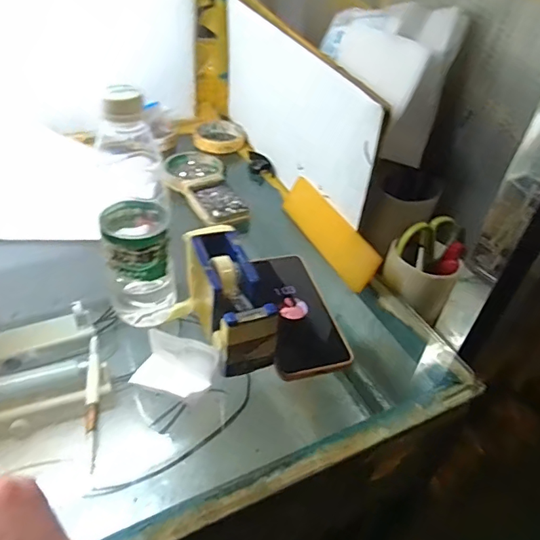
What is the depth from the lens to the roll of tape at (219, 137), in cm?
78.2
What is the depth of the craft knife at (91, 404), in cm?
39.0
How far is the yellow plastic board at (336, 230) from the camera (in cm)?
57.4
